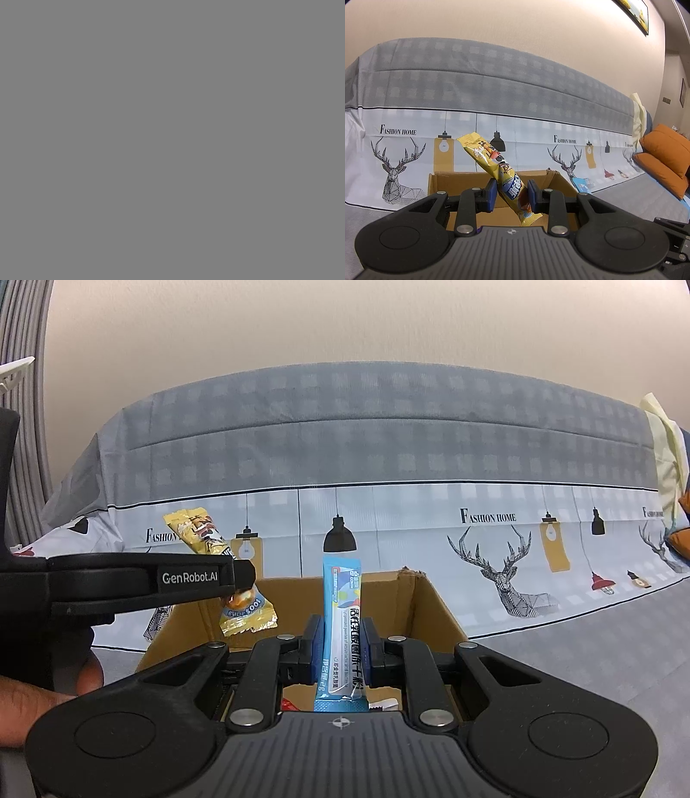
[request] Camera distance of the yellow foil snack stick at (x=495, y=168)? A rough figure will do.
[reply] 15 cm
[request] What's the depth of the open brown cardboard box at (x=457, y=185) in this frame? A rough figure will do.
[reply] 29 cm
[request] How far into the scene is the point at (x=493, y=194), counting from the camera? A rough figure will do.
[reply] 12 cm
